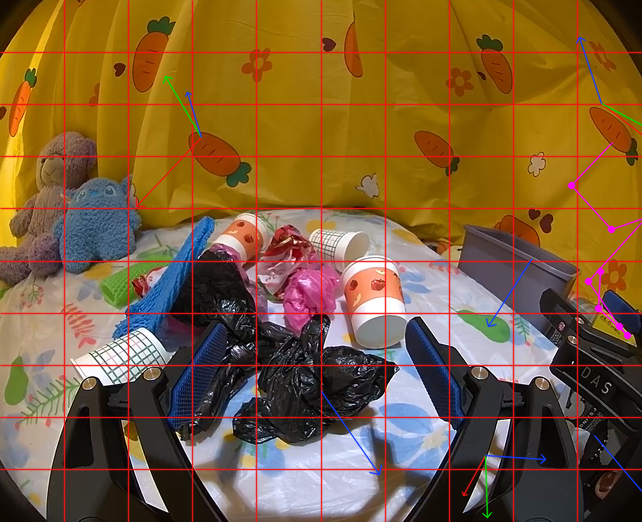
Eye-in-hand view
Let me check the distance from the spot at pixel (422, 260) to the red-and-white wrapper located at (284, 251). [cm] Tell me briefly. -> Just about 25.6 cm.
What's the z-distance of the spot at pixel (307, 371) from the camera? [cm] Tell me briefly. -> It's 15.4 cm away.
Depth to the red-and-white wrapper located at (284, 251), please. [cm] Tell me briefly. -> About 30.5 cm.
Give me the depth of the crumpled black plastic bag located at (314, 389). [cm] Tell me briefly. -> I'd estimate 14.7 cm.
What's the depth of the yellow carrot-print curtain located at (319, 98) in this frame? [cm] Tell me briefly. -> Looks like 40.9 cm.
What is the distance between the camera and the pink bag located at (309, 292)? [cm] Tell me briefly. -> About 24.9 cm.
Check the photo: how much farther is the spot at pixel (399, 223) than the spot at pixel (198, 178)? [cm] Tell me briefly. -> It's 15.8 cm deeper.
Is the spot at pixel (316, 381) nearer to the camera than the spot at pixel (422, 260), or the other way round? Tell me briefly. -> The spot at pixel (316, 381).
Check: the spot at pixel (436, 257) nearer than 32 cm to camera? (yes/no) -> No.
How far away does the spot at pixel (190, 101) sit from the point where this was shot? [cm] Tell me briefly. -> Maybe 38.8 cm.
